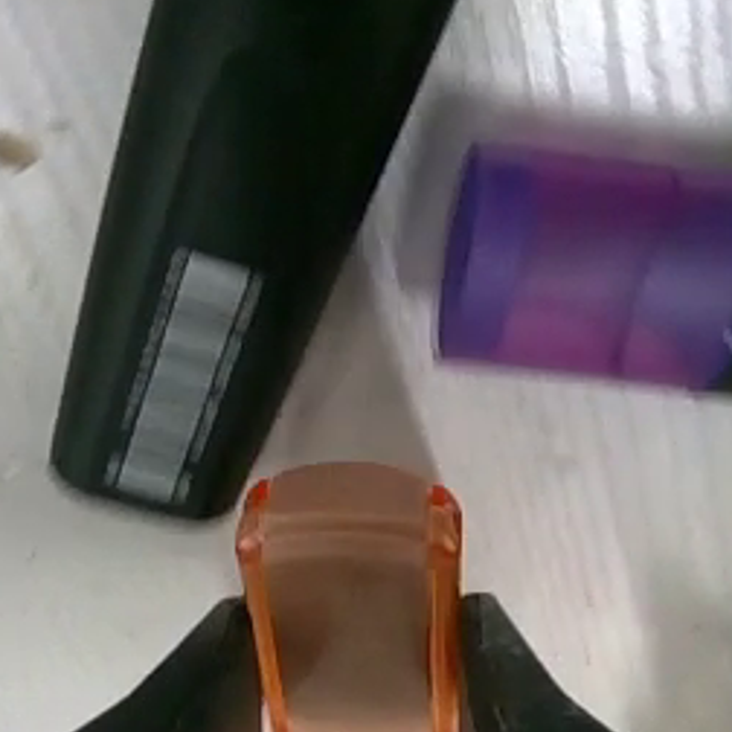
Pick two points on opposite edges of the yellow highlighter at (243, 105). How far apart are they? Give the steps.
Real size ≈ 2.6 cm
Edge pixels: (138, 67), (384, 157)
Size in pixels = √((384 − 138)² + (157 − 67)²) = 262 px
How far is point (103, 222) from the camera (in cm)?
12.3
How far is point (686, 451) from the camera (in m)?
0.155
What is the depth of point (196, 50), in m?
0.108
